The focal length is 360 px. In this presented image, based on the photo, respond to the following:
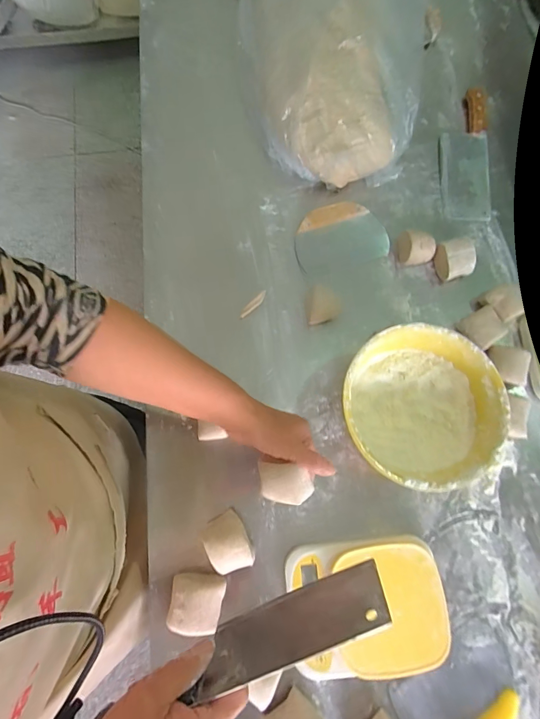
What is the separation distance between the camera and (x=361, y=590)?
0.32m

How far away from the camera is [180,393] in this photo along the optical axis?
0.36 m

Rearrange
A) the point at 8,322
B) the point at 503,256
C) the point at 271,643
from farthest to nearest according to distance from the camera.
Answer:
the point at 503,256, the point at 271,643, the point at 8,322

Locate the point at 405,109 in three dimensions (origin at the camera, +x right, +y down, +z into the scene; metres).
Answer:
(0.217, -0.399, 0.574)

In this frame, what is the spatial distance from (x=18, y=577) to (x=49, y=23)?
2017 mm

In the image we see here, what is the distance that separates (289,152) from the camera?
60.8 cm

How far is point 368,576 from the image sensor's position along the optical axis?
33.3 centimetres

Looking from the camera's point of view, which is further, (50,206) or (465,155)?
(50,206)

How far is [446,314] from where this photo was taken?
587mm

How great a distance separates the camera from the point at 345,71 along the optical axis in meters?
0.56

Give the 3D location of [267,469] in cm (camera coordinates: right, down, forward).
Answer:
(-0.3, 13.2, 43.5)

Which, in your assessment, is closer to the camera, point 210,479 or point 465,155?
point 210,479

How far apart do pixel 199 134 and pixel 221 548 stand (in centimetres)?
73.8

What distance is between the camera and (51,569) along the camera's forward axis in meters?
0.22

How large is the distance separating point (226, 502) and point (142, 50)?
2.877 ft

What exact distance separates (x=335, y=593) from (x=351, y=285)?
42.6 centimetres

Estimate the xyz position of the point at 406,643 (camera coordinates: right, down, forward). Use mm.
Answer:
(166, 345, 438)

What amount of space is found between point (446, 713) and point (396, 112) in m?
0.84

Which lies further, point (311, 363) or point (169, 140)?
point (169, 140)

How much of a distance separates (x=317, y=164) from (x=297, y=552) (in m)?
0.59

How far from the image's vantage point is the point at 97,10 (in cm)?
144.7

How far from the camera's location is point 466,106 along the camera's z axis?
27.91 inches

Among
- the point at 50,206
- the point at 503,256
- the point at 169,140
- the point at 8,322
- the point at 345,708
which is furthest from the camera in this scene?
the point at 50,206
